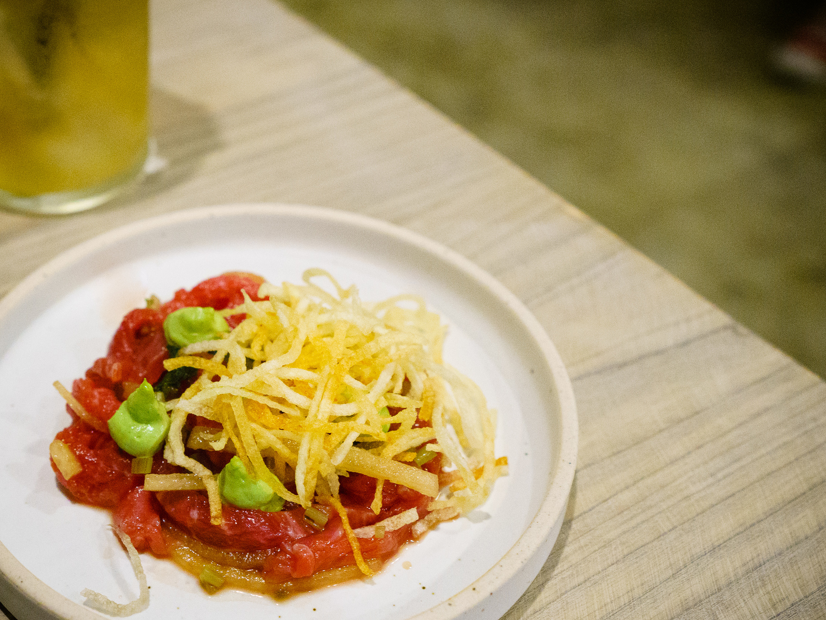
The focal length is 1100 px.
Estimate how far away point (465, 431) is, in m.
0.365
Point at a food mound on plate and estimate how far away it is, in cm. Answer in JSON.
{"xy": [276, 435], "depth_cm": 34.1}
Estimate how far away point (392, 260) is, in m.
0.429
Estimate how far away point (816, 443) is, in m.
0.393
